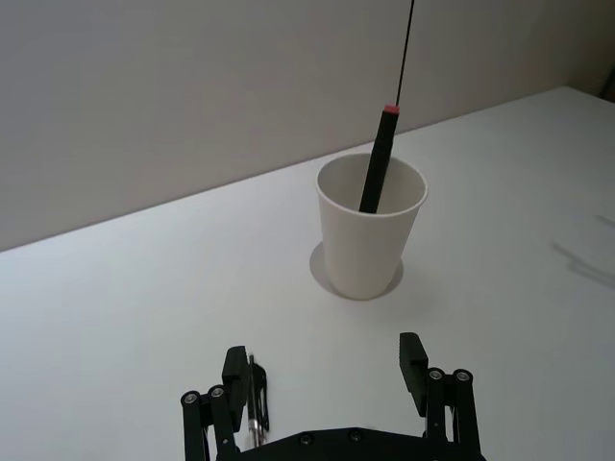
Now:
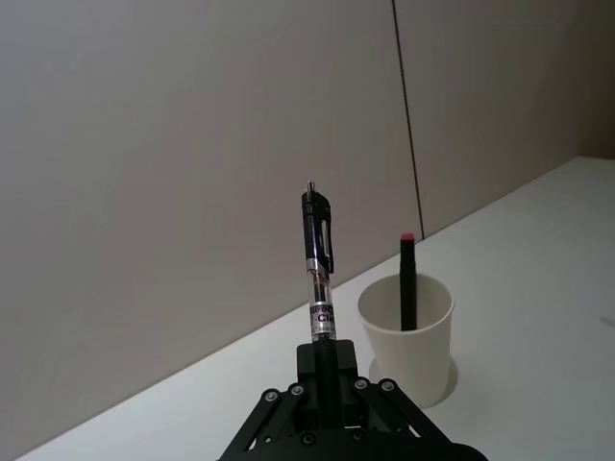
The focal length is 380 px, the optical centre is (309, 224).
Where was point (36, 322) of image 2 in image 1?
out of view
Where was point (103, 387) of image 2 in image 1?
out of view
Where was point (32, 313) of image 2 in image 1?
out of view
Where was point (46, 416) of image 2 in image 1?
out of view
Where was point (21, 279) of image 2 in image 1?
out of view
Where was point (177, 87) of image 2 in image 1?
out of view
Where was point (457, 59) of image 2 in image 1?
out of view
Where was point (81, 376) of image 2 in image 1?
out of view
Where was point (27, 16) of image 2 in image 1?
out of view
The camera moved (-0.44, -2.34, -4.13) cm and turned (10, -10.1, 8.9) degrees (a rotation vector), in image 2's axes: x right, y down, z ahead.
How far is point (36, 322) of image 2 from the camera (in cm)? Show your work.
Same point in image 1: out of view, so can't triangulate
Depth by eye ≈ 42.2 cm
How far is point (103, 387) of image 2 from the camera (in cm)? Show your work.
Same point in image 1: out of view, so can't triangulate
Depth by eye ≈ 47.2 cm
